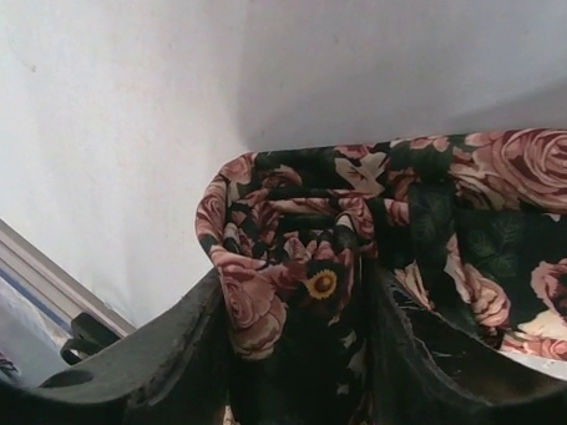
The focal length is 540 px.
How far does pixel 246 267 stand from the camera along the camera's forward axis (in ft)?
0.384

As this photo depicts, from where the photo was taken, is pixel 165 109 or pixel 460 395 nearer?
pixel 460 395

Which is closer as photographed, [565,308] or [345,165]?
[565,308]

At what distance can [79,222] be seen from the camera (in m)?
0.281

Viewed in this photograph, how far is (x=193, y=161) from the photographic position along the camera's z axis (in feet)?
0.626

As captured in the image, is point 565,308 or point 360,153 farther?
point 360,153

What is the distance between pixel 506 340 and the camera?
13.6 centimetres

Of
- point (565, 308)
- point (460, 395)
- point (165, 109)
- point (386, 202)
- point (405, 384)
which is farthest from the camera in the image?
point (165, 109)

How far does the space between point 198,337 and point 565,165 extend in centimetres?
7.7

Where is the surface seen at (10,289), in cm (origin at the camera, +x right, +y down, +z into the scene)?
(-20.9, 5.9, 42.2)

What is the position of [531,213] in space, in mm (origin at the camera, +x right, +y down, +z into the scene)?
(54, 0, 114)

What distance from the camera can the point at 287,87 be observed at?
0.146 metres

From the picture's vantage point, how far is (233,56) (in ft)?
0.497

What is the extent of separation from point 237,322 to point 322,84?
0.064m

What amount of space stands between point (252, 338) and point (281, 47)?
7.4cm

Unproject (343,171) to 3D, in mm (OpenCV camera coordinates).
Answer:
(16, -11, 143)

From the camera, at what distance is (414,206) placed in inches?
5.06

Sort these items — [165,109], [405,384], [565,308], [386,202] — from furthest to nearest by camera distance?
1. [165,109]
2. [386,202]
3. [565,308]
4. [405,384]

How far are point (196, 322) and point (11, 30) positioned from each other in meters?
0.173

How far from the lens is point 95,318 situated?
346 mm

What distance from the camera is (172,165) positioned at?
0.656ft

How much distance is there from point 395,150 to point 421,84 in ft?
0.058
